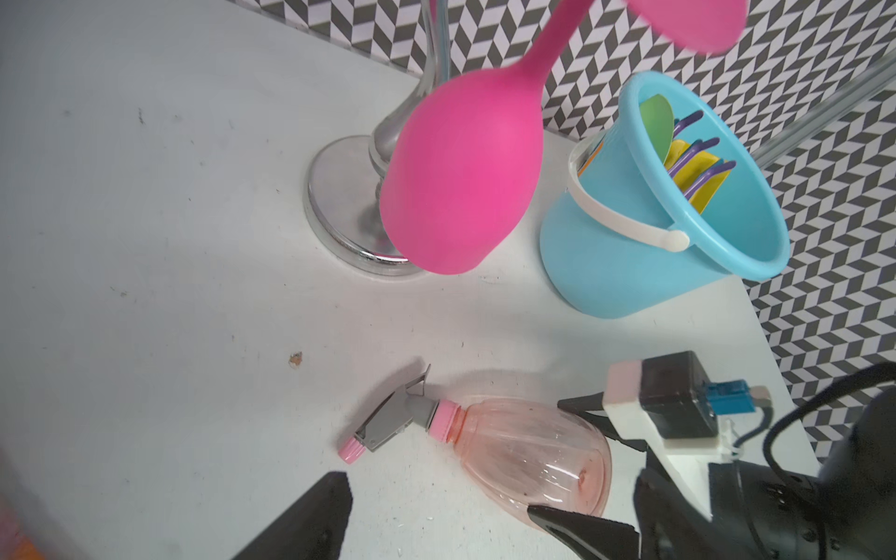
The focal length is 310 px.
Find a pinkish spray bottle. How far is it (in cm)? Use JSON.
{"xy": [533, 453], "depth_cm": 24.1}
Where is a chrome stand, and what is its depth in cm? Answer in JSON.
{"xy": [350, 166], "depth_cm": 31.7}
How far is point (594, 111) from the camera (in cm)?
56.1
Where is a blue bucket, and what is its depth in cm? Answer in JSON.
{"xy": [630, 246], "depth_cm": 28.8}
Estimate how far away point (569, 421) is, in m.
0.259
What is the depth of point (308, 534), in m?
0.071
